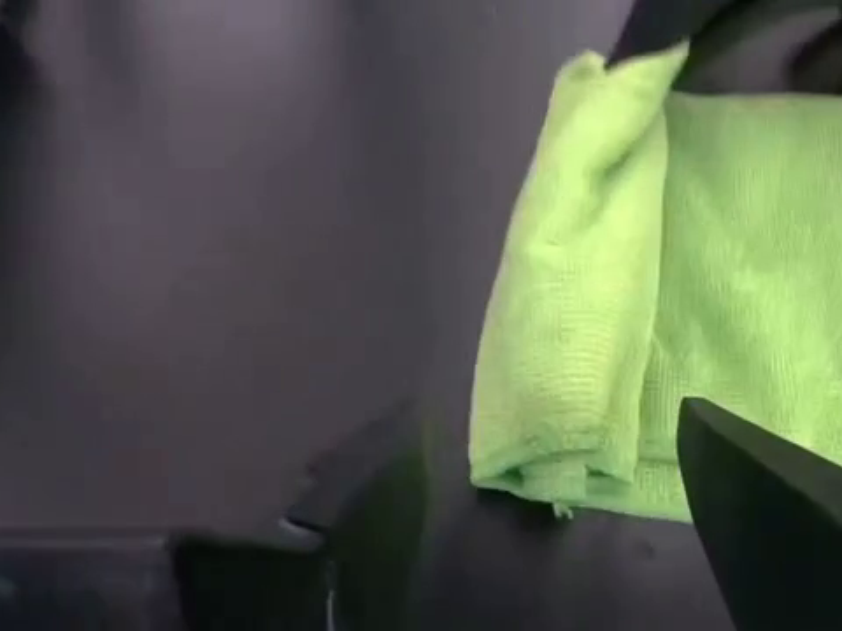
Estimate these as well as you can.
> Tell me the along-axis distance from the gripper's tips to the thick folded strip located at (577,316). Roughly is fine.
Roughly 4 centimetres.
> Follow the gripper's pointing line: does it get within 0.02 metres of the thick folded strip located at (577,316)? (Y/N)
Y
